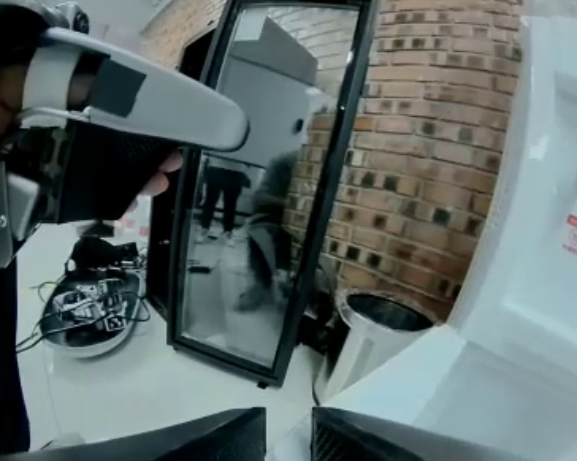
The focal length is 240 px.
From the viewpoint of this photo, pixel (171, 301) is 591 millimetres away.
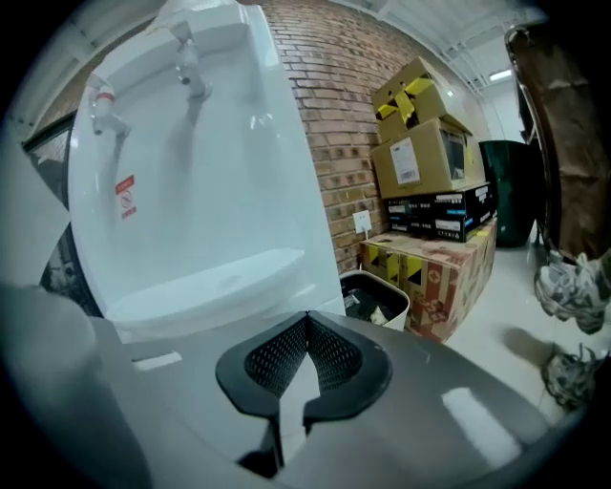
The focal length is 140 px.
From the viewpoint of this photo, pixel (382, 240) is 539 millimetres away.
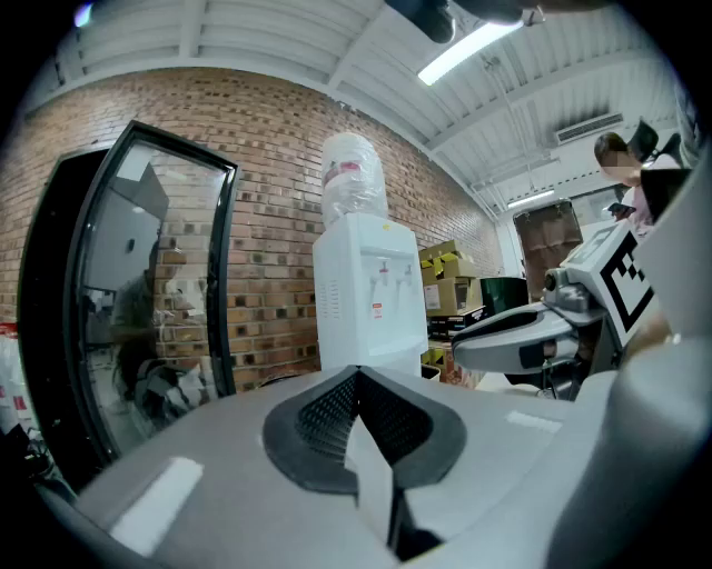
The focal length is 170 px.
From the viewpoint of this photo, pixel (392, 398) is 74 millimetres away.
